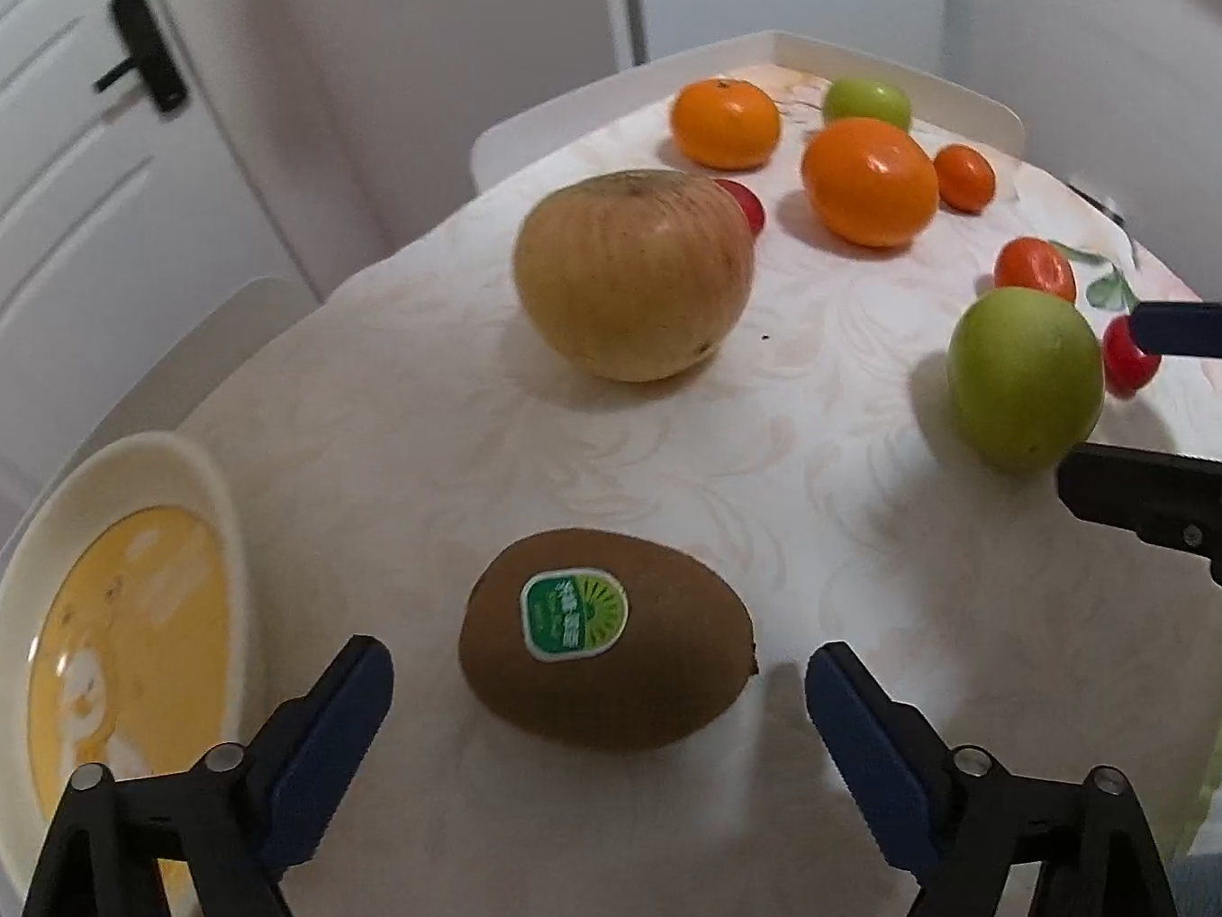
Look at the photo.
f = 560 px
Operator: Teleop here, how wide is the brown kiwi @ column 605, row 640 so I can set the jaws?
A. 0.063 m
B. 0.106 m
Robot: A. 0.063 m
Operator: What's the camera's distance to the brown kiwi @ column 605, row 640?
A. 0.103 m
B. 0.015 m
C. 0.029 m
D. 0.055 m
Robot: A. 0.103 m
